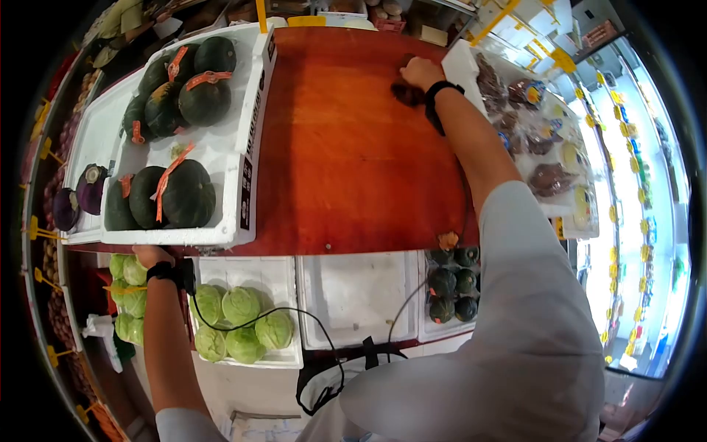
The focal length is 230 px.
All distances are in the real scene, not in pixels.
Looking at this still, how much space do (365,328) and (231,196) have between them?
27.22 inches

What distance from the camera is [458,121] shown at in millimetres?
268

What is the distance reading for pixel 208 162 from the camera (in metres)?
0.341

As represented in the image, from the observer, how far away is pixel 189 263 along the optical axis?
325 millimetres

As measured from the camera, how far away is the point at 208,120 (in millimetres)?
308

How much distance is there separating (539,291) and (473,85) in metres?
0.459

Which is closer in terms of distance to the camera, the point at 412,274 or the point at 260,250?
the point at 260,250

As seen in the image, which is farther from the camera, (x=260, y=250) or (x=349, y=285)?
(x=349, y=285)

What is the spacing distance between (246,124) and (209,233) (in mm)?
177

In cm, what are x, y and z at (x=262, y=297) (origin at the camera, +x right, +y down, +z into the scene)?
(-36.5, 25.7, 75.3)

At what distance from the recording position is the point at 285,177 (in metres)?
0.394

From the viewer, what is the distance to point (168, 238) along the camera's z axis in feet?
0.792

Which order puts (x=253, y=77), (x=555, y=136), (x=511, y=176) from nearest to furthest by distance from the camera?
(x=511, y=176), (x=253, y=77), (x=555, y=136)

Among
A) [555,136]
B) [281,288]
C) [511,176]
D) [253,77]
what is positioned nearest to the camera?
[511,176]

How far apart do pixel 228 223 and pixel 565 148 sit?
3.287ft

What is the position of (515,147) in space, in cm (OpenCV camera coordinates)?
(30.0, -15.9, 34.7)

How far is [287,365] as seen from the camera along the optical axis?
2.225 ft

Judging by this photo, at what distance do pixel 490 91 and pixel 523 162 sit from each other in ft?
0.731

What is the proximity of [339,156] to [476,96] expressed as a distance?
1.107 feet

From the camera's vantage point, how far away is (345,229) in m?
0.406

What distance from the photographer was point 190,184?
0.257 metres

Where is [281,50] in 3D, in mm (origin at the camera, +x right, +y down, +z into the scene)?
(-196, -436, 401)

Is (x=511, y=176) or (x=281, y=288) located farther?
(x=281, y=288)
